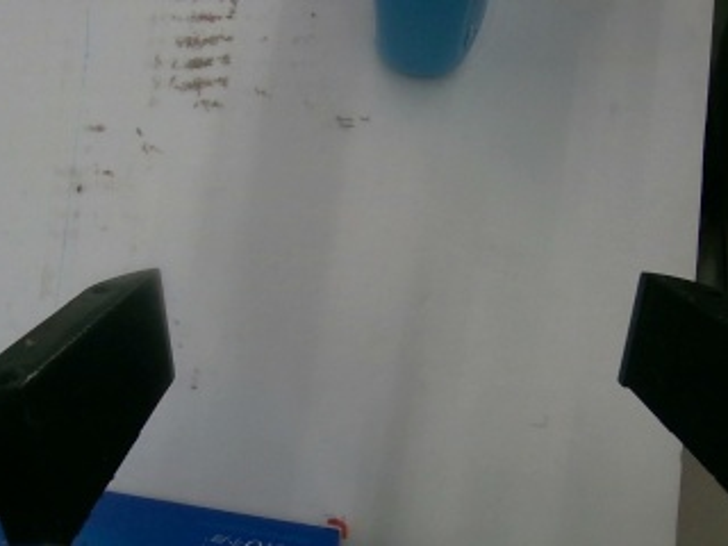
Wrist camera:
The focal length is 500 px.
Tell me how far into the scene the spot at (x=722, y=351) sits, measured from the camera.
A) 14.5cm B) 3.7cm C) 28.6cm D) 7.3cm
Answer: D) 7.3cm
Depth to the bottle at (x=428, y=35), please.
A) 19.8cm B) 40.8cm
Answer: A) 19.8cm
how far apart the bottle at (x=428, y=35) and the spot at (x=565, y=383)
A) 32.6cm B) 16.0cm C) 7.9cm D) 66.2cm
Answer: B) 16.0cm
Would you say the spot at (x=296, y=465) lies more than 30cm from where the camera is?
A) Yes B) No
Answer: B) No
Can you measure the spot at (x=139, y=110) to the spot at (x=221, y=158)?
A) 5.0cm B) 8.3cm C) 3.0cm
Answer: A) 5.0cm
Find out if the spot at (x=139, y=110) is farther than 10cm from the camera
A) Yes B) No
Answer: A) Yes
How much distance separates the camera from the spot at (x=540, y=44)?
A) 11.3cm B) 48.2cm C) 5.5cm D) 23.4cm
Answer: D) 23.4cm
